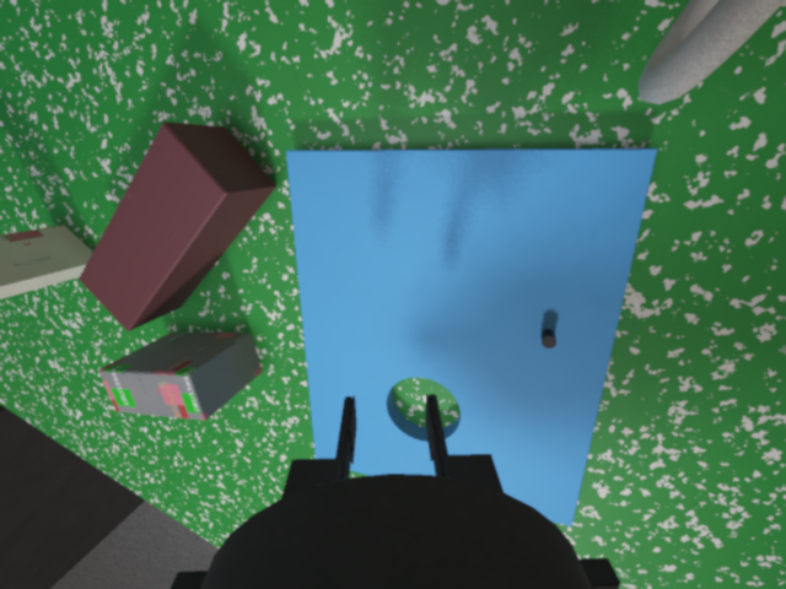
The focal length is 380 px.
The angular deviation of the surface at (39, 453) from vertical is 0°.
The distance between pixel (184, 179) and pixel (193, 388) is 4 inches.
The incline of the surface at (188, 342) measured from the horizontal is 90°.
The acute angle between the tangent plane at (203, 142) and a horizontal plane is 90°.
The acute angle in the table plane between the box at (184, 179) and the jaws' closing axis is 43°.
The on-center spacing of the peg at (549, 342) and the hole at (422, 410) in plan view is 3 inches.
